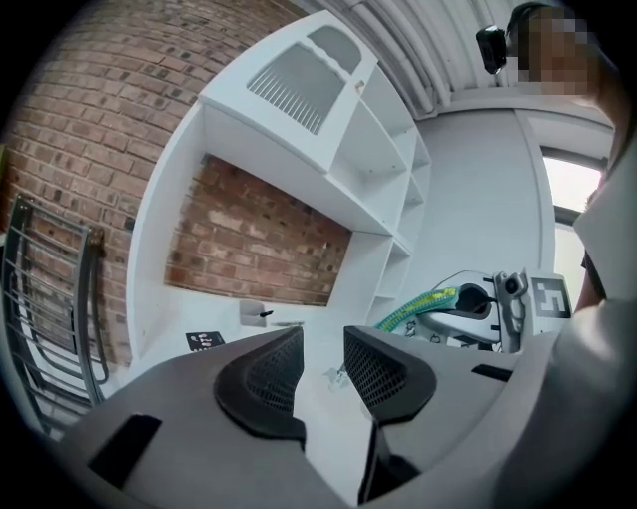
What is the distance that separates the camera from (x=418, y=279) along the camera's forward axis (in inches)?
31.01

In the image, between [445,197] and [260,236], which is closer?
[260,236]

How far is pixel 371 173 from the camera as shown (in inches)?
27.56

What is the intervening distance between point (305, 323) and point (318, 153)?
2.206ft

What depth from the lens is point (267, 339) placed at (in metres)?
0.08

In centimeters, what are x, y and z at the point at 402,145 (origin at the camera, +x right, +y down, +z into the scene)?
(43.0, -56.4, 61.0)

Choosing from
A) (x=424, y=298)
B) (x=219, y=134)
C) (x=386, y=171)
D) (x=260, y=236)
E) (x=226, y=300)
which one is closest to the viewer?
(x=424, y=298)

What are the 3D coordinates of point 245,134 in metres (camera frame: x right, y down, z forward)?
(-0.148, -0.240, 0.238)

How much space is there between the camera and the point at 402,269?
29.92 inches

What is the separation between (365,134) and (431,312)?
2.044ft

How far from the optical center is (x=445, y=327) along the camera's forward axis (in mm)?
120

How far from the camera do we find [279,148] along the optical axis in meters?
0.27

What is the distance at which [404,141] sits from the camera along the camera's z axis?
0.60 meters

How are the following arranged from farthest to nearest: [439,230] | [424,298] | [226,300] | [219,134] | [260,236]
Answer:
[439,230], [260,236], [226,300], [219,134], [424,298]

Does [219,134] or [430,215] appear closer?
[219,134]

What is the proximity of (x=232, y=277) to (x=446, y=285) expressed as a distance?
62.5cm

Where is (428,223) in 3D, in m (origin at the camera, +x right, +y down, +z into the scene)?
(0.705, -0.201, 0.826)

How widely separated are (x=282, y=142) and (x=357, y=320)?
65.5 cm

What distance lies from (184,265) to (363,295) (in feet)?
2.27

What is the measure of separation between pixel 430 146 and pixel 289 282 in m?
1.49

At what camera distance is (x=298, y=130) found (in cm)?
24.9

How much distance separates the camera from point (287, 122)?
23.3cm
